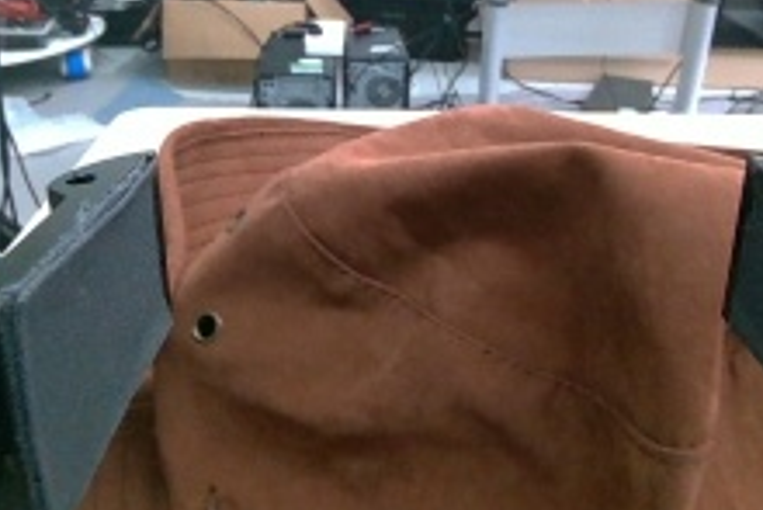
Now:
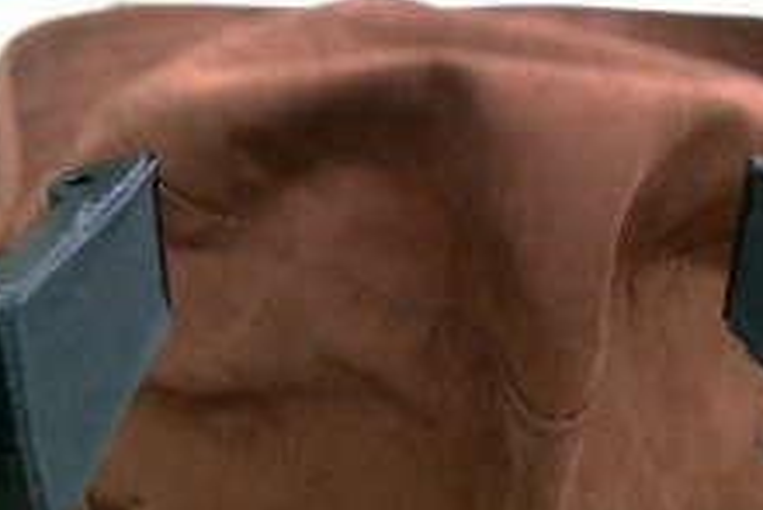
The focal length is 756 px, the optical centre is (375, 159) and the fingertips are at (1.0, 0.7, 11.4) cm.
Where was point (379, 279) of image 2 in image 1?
[509, 337]
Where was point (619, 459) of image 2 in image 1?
out of view
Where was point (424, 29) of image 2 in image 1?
[546, 132]
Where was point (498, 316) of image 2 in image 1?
[617, 368]
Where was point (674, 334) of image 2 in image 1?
out of view
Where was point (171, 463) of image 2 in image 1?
[300, 507]
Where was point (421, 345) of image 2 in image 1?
[543, 399]
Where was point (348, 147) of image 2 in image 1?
[487, 221]
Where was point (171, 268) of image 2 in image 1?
[318, 322]
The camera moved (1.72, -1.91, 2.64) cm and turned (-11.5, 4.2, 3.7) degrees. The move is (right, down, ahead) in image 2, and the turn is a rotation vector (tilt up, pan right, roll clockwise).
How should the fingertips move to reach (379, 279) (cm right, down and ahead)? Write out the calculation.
In image 1: (509, 337)
Lens distortion: small
Without the rotation = (509, 337) rotated by (11.5, -4.2, -3.7) degrees = (456, 174)
Parallax in y = 174 - 279 = -105 px
Pixels from centre = 174 - 159 = 15 px
Depth = (focal length * move down - pixels from centre * move ahead) / parallax = (756 * (-1.91) - 15 * 2.64) / (-105) = (-1443.96 - 39.6) / (-105) = -1483.56 / (-105) = 14.1 cm
Right of the camera = (x - centre x) * depth / focal length = (379 - 375) * 14.1 / 756 = 0.1 cm
Down from the camera = (y - centre y) * depth / focal length = (279 - 159) * 14.1 / 756 = 2.2 cm
From the fingertips = (right, down, depth) - fingertips = (0.1, 2.2, 14.1) - (1.0, 0.7, 11.4) = (-0.9, 1.5, 2.7) cm
Between the fingers? no
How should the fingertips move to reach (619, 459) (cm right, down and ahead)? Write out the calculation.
In image 1: out of view, so can't triangulate
Depth by eye: about 14.6 cm
Right of the camera = (x - centre x) * depth / focal length = (619 - 375) * 14.6 / 756 = 4.7 cm
Down from the camera = (y - centre y) * depth / focal length = (459 - 159) * 14.6 / 756 = 5.8 cm
From the fingertips = (right, down, depth) - fingertips = (4.7, 5.8, 14.6) - (1.0, 0.7, 11.4) = (3.7, 5.1, 3.2) cm
Between the fingers? no
